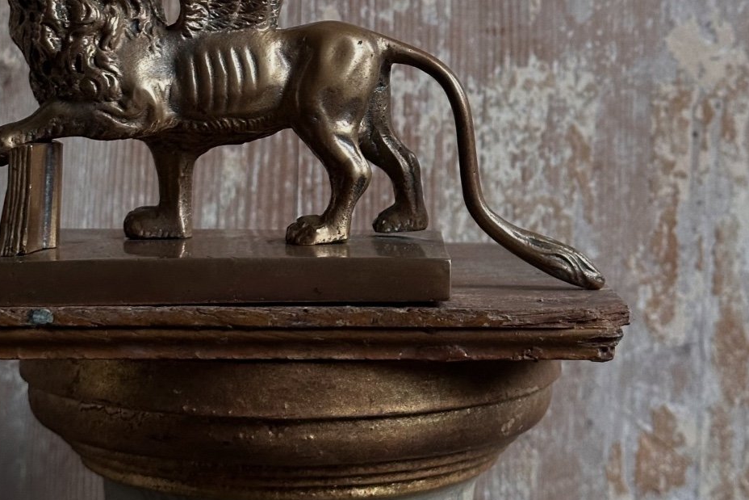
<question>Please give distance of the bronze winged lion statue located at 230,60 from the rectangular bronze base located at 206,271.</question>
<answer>roughly 9.2 cm</answer>
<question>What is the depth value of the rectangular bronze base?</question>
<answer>The depth is 64.2 cm.</answer>
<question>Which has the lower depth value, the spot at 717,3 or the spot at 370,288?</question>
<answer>Should be the spot at 370,288.</answer>
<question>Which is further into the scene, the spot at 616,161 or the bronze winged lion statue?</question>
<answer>The spot at 616,161, by depth.</answer>
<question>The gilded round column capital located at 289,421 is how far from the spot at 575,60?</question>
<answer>Close to 32.5 cm.</answer>
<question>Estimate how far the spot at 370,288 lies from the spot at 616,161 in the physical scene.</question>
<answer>Roughly 29.7 cm in a straight line.</answer>
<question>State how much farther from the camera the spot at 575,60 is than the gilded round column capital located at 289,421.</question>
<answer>26.4 cm.</answer>
